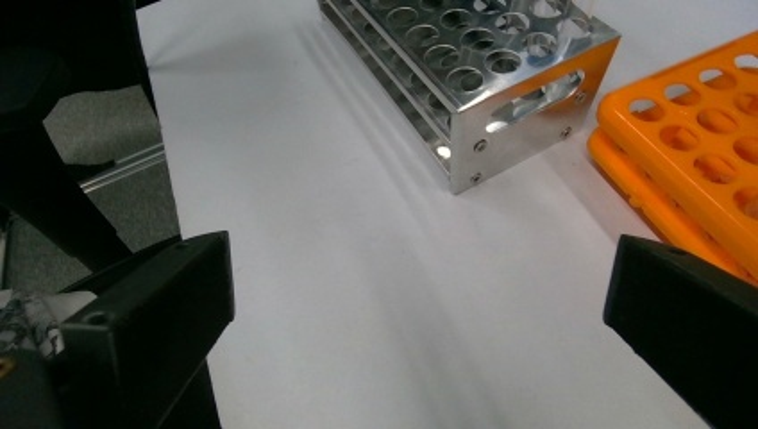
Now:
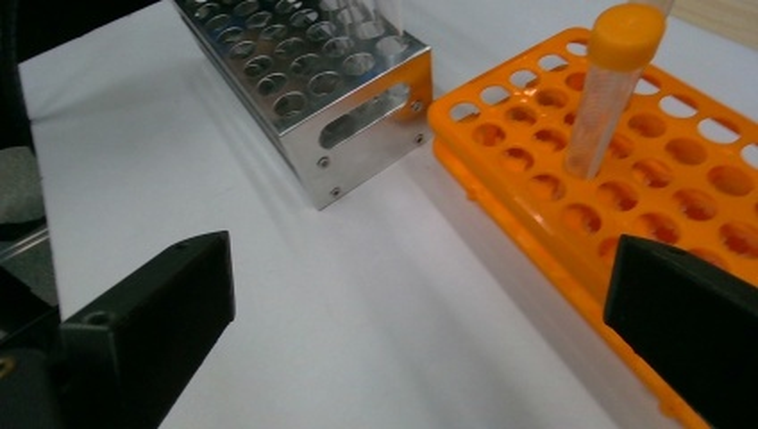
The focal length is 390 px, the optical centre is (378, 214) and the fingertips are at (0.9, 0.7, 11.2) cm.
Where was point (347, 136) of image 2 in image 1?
[510, 121]
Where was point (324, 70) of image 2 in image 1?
[500, 47]
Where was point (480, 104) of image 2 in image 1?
[663, 102]
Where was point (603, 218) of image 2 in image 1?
out of view
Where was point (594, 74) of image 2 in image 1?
out of view
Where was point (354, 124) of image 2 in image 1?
[518, 108]
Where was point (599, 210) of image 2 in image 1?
out of view
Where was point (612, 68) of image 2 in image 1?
out of view
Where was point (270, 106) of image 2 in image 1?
[443, 79]
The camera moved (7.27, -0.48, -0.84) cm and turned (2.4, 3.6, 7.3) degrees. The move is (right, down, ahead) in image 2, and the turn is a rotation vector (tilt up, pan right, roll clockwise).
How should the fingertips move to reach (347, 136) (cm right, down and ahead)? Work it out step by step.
Same point in image 1: (510, 121)
Lens distortion: small
With the camera's turn undone = (510, 121) rotated by (-2.4, -3.6, -7.3) degrees = (471, 126)
Disparity in x = 471 - 347 = 124 px
Pixels from centre = 471 - 378 = 93 px
Depth = (focal length · move right - pixels from centre · move ahead) / disparity = (390 · 7.27 - 93 · (-0.84)) / 124 = (2835.3 - (-78.12)) / 124 = 2913.42 / 124 = 23.5 cm
Right of the camera = (x - centre x) · depth / focal length = (347 - 378) · 23.5 / 390 = -1.9 cm
Down from the camera = (y - centre y) · depth / focal length = (136 - 214) · 23.5 / 390 = -4.7 cm
Offset = (right, down, depth) - fingertips = (-1.9, -4.7, 23.5) - (0.9, 0.7, 11.2) = (-2.8, -5.4, 12.3) cm
Is that point where the fingertips would close? no
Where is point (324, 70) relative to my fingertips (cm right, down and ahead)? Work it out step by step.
Same point in image 1: (500, 47)
Lens distortion: small
With the camera's turn undone = (500, 47) rotated by (-2.4, -3.6, -7.3) degrees = (451, 56)
Disparity in x = 451 - 324 = 127 px
Pixels from centre = 451 - 378 = 73 px
Depth = (focal length · move right - pixels from centre · move ahead) / disparity = (390 · 7.27 - 73 · (-0.84)) / 127 = (2835.3 - (-61.32)) / 127 = 2896.62 / 127 = 22.8 cm
Right of the camera = (x - centre x) · depth / focal length = (324 - 378) · 22.8 / 390 = -3.2 cm
Down from the camera = (y - centre y) · depth / focal length = (70 - 214) · 22.8 / 390 = -8.4 cm
Offset = (right, down, depth) - fingertips = (-3.2, -8.4, 22.8) - (0.9, 0.7, 11.2) = (-4.1, -9.1, 11.6) cm
Is that point where the fingertips would close? no
